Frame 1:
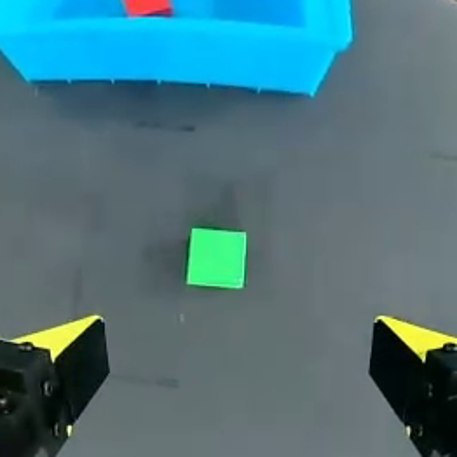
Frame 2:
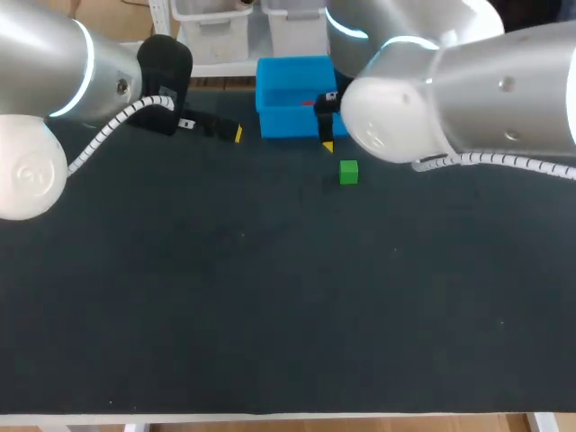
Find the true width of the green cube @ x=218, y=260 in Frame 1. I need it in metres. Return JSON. {"value_m": 0.030}
